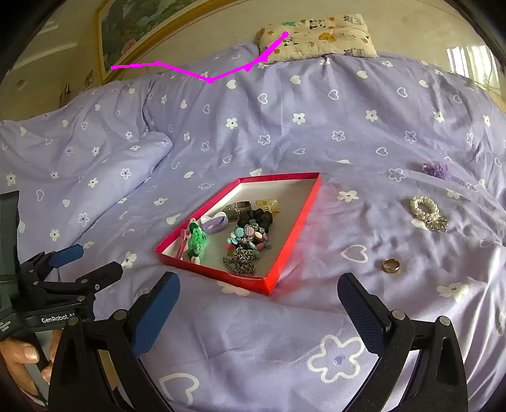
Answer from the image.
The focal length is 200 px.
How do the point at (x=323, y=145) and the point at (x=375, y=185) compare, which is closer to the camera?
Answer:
point at (x=375, y=185)
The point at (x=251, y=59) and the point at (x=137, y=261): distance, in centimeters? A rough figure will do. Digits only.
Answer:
77
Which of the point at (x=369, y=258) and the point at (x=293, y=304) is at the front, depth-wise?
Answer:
point at (x=293, y=304)
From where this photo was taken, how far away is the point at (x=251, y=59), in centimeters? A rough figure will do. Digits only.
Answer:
57
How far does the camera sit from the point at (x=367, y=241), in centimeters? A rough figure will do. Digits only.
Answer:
24
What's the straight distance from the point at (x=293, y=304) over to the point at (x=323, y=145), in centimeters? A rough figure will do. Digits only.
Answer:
49
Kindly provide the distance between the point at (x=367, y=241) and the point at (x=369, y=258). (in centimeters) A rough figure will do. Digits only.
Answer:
4
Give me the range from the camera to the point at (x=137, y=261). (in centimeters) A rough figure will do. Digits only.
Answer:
30
